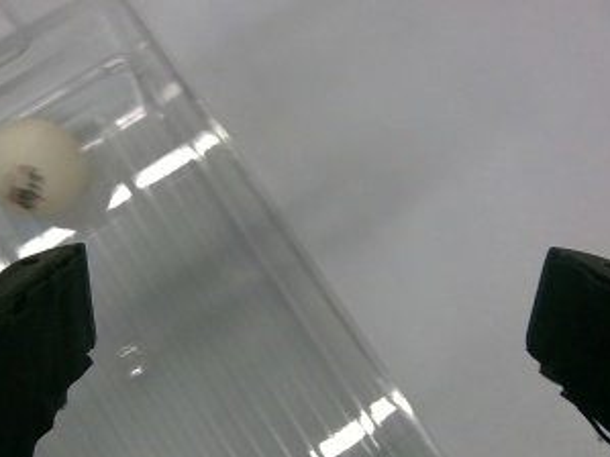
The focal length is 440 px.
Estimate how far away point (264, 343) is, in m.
0.204
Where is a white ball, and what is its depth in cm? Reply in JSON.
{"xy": [33, 168], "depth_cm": 18.7}
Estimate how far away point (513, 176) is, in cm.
21.7
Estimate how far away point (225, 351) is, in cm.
20.3
